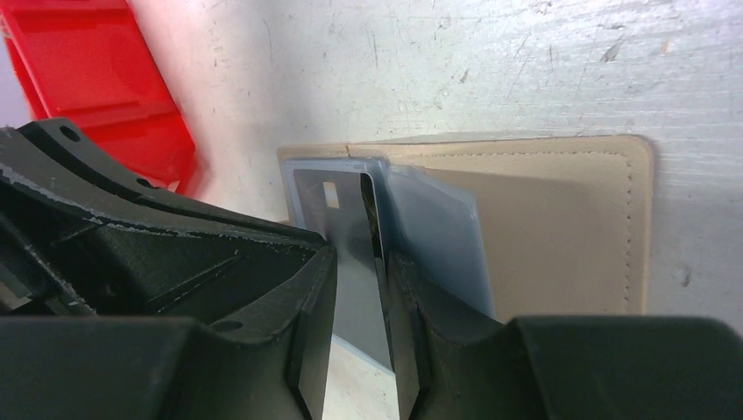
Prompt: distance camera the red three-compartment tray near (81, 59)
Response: About 26.1 centimetres.

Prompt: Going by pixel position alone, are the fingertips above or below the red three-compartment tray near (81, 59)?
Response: Below.

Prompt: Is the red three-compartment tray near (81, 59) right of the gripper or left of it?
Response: Left.

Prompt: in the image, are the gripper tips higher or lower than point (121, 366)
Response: Higher.

